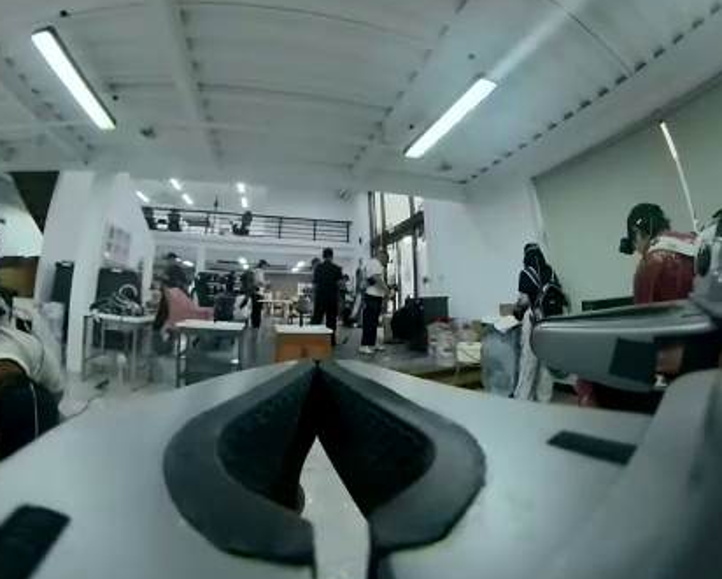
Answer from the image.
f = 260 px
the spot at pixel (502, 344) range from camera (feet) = 9.7
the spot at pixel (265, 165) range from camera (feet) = 9.8
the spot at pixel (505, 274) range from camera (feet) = 11.9
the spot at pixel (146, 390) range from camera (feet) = 7.3
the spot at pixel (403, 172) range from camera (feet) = 11.9
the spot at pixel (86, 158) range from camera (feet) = 6.5
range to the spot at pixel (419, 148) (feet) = 7.7
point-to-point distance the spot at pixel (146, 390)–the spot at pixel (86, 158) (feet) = 9.9
